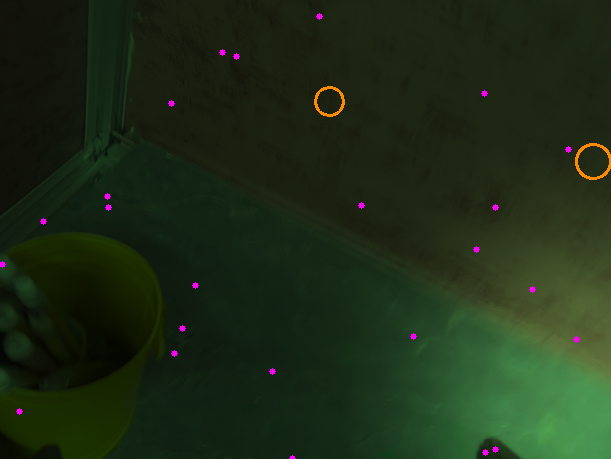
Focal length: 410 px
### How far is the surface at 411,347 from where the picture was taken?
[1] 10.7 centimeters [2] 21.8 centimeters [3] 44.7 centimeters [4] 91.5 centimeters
[3] 44.7 centimeters

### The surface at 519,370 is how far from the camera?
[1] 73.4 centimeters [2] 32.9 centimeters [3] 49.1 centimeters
[3] 49.1 centimeters

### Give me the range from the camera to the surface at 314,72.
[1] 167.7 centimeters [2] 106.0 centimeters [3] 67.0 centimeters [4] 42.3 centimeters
[4] 42.3 centimeters

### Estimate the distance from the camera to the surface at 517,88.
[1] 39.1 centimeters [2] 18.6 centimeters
[1] 39.1 centimeters

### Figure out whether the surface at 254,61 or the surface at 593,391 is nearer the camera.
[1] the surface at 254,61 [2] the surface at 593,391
[1] the surface at 254,61

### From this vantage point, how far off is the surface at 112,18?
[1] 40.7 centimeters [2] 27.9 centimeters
[1] 40.7 centimeters

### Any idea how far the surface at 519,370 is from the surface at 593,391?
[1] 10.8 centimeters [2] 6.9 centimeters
[1] 10.8 centimeters

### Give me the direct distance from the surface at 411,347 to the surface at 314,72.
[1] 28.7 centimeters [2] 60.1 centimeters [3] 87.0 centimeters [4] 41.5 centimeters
[1] 28.7 centimeters

